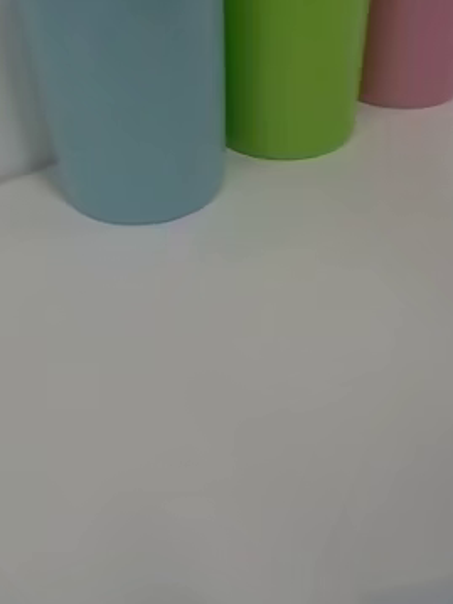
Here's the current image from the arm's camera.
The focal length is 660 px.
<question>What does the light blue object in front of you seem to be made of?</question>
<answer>It looks like smooth plastic, though it could be painted metal.</answer>
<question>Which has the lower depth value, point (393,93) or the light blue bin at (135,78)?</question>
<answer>light blue bin at (135,78)</answer>
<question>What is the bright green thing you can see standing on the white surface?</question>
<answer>A smooth, rounded container</answer>
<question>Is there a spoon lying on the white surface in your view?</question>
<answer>No, there's no spoon.</answer>
